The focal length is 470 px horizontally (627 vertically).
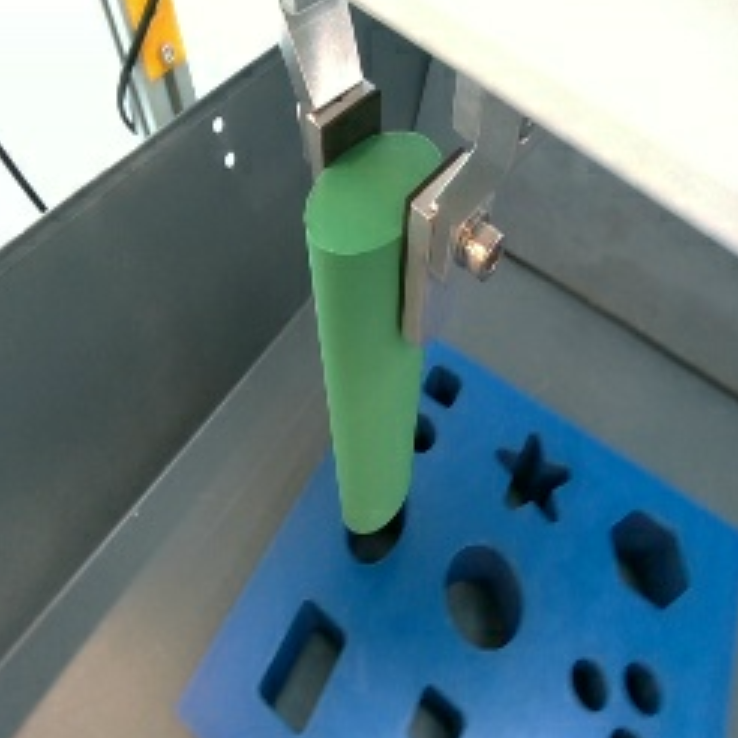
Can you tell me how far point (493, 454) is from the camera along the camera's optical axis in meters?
0.29

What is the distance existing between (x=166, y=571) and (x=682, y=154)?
1.071 feet

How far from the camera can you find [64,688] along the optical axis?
275mm

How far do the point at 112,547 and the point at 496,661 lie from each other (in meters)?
0.25

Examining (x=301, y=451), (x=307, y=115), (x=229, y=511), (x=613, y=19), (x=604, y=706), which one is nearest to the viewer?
(x=613, y=19)

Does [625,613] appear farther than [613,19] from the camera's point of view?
Yes

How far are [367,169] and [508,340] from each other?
0.974ft

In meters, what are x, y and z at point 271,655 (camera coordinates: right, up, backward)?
(-0.050, -0.111, -0.240)

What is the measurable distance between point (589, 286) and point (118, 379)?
379mm

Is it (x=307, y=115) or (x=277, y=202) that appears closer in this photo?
(x=307, y=115)

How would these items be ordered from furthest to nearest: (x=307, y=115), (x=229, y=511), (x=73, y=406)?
(x=229, y=511) → (x=73, y=406) → (x=307, y=115)

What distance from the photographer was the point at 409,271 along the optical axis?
121mm

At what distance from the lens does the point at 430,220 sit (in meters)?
0.11

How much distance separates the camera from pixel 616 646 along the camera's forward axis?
0.24 meters

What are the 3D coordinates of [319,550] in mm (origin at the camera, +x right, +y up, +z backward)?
(-28, -77, -265)

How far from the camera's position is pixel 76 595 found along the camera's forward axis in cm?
29.9

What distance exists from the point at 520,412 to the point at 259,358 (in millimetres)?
209

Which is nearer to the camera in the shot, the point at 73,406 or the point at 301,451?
the point at 73,406

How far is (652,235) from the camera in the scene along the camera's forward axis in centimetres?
38.7

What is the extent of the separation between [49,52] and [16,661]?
0.33m

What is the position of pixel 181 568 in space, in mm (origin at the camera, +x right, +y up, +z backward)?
(-125, -100, -309)

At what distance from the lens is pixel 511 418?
0.31 m

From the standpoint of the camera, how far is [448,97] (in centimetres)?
45.6
